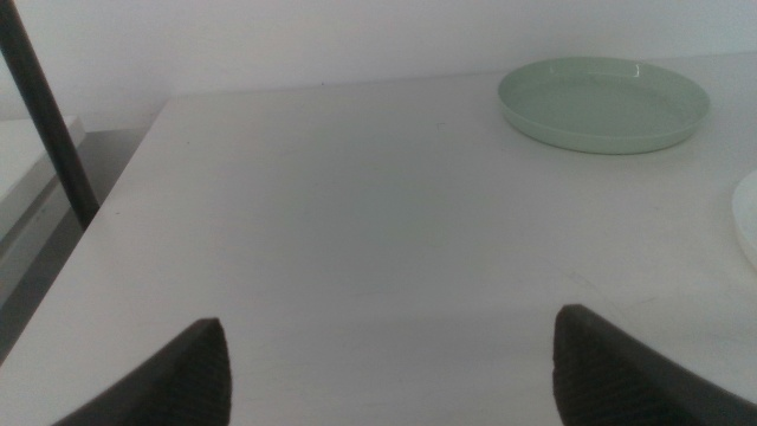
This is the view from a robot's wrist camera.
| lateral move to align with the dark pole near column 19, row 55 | Left 24 cm |
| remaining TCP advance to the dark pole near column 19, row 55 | 26 cm |
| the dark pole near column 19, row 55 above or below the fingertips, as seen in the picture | Above |
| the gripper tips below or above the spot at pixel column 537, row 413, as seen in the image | Above |
